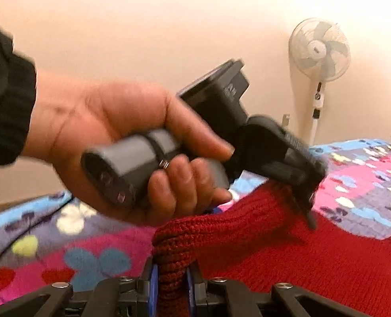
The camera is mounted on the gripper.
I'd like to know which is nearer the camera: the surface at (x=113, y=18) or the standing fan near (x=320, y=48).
The surface at (x=113, y=18).
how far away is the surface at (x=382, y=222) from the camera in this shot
About 46.9 cm.
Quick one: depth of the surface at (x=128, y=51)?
125.3 cm.
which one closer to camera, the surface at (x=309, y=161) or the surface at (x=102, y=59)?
It looks like the surface at (x=309, y=161) is nearer.
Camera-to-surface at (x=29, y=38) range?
96.3 cm from the camera.
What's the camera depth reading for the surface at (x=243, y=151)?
Roughly 25.6 cm from the viewpoint.
